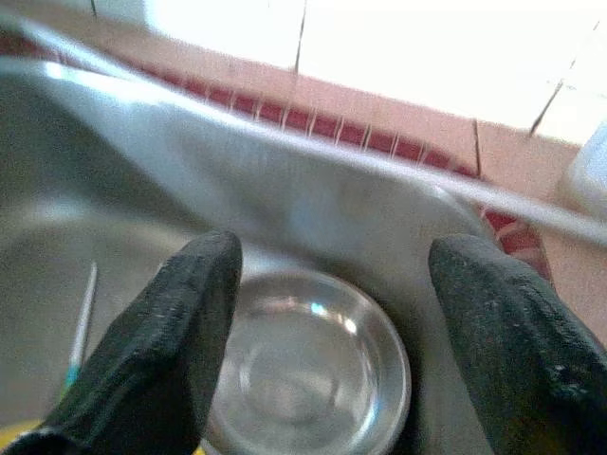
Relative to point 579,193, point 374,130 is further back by 4.8 centimeters.
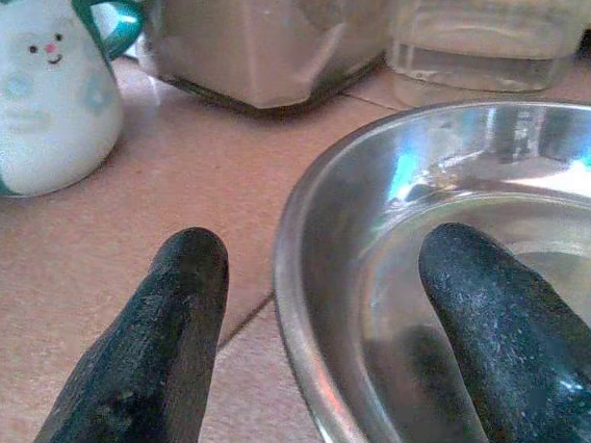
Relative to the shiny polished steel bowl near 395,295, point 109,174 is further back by 5.7 centimeters.
